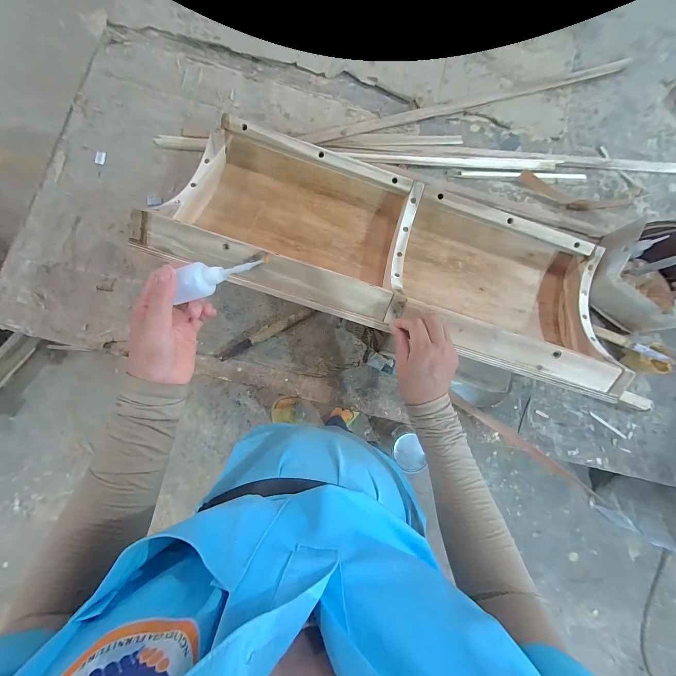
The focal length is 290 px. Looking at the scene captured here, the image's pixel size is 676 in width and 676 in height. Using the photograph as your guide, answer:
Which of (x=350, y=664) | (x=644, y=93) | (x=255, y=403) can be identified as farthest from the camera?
(x=255, y=403)

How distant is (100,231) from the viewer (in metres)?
0.496

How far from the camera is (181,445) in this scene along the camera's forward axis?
4.017 ft

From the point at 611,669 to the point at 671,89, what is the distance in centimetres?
222.2

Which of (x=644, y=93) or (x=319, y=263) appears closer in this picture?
(x=319, y=263)

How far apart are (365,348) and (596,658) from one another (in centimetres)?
196.4

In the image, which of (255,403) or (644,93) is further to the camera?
(255,403)

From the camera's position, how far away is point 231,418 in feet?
4.156

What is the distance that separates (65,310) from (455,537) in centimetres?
65.6

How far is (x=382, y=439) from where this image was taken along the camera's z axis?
1.316 meters

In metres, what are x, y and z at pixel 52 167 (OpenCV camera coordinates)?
(-0.493, -0.295, 0.499)

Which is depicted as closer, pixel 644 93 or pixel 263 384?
pixel 263 384

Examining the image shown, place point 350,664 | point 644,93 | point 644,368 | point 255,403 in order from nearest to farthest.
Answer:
point 350,664 → point 644,368 → point 644,93 → point 255,403

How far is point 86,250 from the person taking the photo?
1.601 feet

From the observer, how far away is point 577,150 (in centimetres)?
62.1

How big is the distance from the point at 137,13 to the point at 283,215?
50.1cm

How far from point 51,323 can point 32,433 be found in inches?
48.82

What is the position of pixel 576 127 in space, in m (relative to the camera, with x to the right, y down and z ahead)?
(0.521, -0.461, 0.631)

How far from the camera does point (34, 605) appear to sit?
0.223 meters

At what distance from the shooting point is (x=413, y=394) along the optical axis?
1.149 ft

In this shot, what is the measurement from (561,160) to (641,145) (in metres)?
0.200

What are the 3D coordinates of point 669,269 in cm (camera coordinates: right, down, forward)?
(59.3, -12.3, 51.7)

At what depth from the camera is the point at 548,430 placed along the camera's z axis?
21.03 inches
